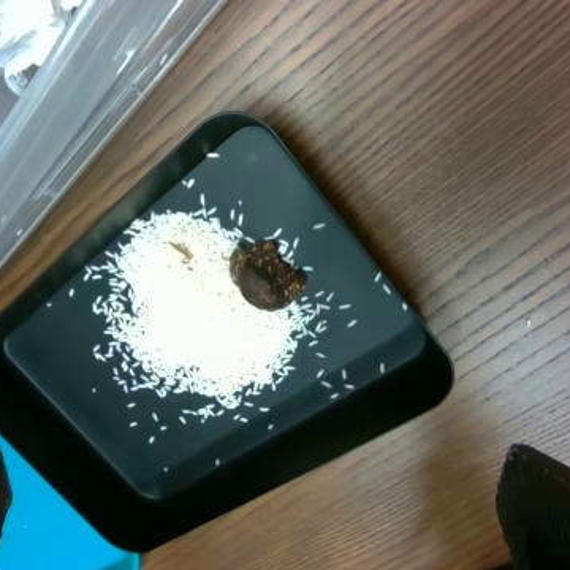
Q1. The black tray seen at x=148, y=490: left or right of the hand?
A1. left

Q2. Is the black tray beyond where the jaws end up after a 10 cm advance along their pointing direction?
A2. yes

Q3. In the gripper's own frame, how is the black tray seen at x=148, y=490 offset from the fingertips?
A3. 7.8 cm to the left, 23.1 cm down, 21.4 cm forward

